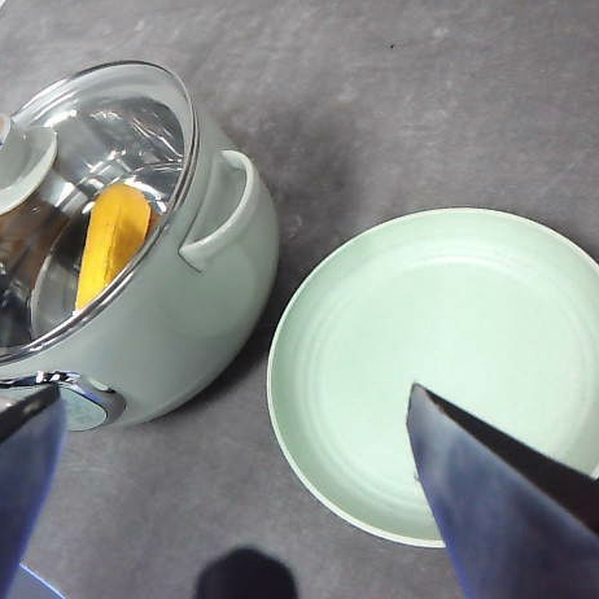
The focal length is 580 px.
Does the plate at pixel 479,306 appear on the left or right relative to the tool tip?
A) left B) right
B)
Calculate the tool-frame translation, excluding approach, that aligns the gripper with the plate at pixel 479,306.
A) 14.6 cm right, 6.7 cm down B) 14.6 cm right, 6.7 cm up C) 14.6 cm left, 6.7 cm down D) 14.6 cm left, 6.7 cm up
A)
